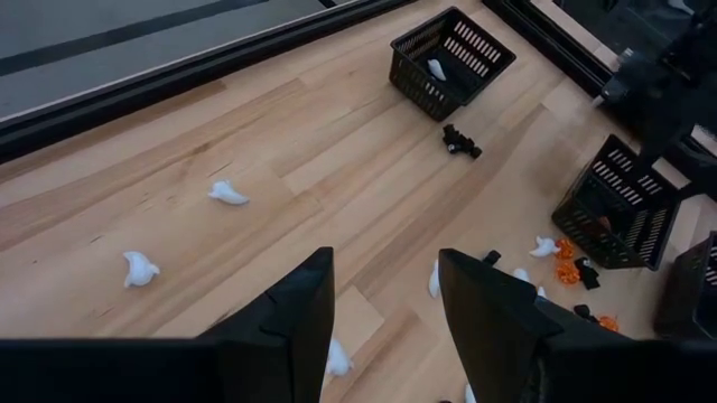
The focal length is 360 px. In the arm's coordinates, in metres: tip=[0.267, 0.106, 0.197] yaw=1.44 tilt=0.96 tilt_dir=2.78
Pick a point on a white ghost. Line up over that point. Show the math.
White ghost: pixel (142, 270)
Where the gripper would land: (289, 369)
Gap right in the image: about -0.118 m
Gap up in the image: about 0.061 m
Image right, in the arm's axes = (cos(yaw), sin(yaw)) = (cos(1.44), sin(1.44)) = (0.130, 0.991)
Image up, in the arm's axes = (-sin(yaw), cos(yaw)) = (-0.991, 0.130)
Move = gap right * image right + gap up * image up = -0.118 * (0.130, 0.991) + 0.061 * (-0.991, 0.130) = (-0.076, -0.109) m
Target = tip + move = (0.267, 0.106) + (-0.076, -0.109) = (0.191, -0.003) m
Distance to move = sqrt((-0.076)^2 + (-0.109)^2) = 0.133 m
Lined up to begin with (within 0.02 m)? 0.133 >= 0.02, so no
